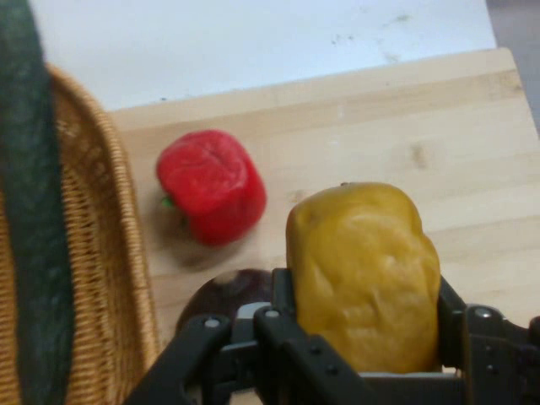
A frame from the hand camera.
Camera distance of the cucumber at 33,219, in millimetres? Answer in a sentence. Along the camera's viewing axis, the cucumber at 33,219 is 315 millimetres out.
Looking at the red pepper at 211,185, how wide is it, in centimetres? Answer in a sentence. To grasp the red pepper at 211,185, the gripper must open about 5.6 centimetres.
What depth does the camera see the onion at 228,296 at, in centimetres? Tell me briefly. The onion at 228,296 is at a depth of 31.1 centimetres.
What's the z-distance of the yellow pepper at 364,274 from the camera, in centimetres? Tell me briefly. The depth of the yellow pepper at 364,274 is 14.7 centimetres.
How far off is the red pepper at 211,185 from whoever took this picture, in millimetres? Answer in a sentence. The red pepper at 211,185 has a depth from the camera of 325 millimetres.
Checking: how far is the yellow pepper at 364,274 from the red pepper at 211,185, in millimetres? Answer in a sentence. A string stretched from the yellow pepper at 364,274 to the red pepper at 211,185 would measure 192 millimetres.
